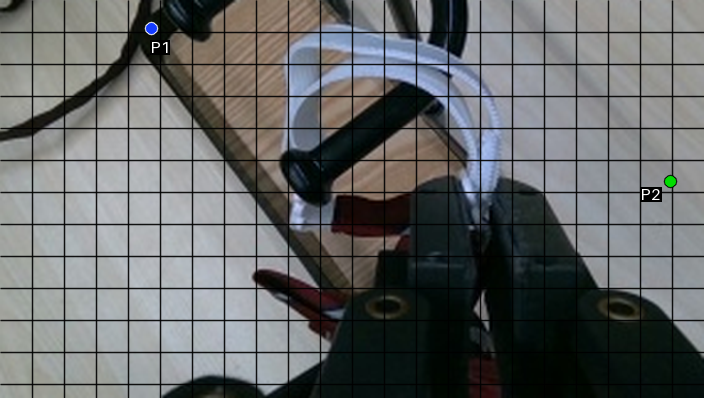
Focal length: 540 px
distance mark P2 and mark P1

30 cm

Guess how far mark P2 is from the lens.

27 cm

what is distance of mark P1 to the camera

32 cm

